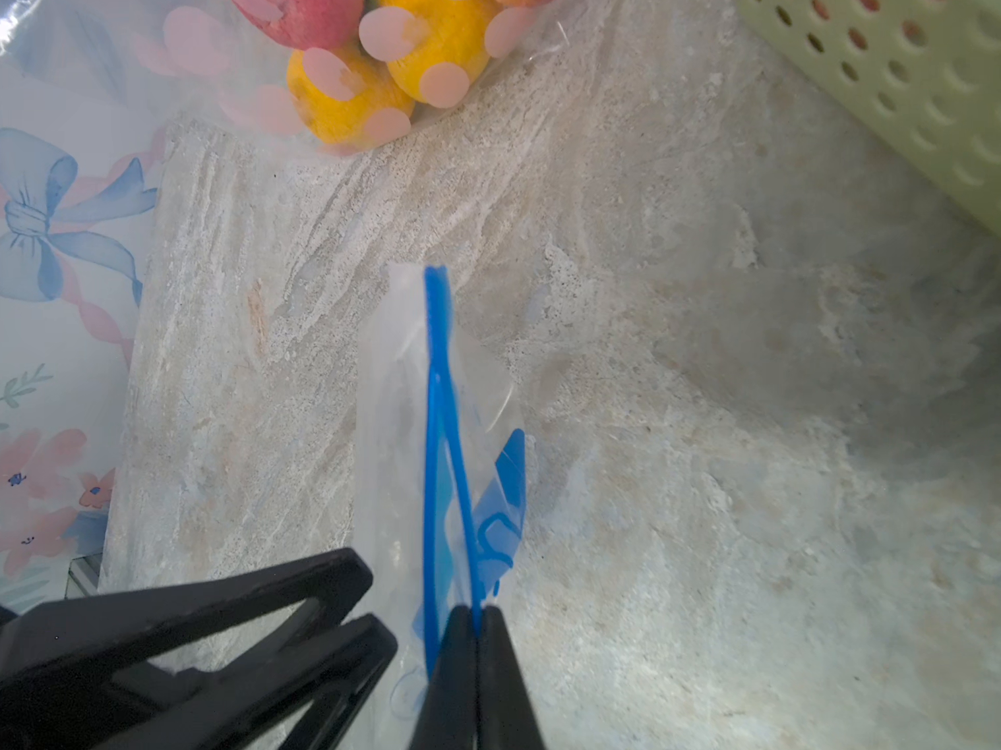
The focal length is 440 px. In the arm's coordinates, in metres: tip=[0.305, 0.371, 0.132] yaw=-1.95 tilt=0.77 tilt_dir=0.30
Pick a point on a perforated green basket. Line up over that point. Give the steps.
Perforated green basket: pixel (994, 84)
Where the gripper would land: (622, 532)
Gap right in the picture ≈ 0.101 m
Gap up in the picture ≈ 0.114 m
Picture right, in the arm's axes = (cos(yaw), sin(yaw)) = (cos(-1.95), sin(-1.95)) = (-0.370, -0.929)
Picture up, in the arm's axes = (-sin(yaw), cos(yaw)) = (0.929, -0.370)
Move = gap right × picture right + gap up × picture up = 0.101 × (-0.370, -0.929) + 0.114 × (0.929, -0.370) = (0.069, -0.136) m
New position = tip + move = (0.305, 0.371) + (0.069, -0.136) = (0.374, 0.235) m
Distance to move = √(0.069² + (-0.136)²) = 0.153 m
Lined up already (within 0.02 m)? 0.153 ≥ 0.02, so no
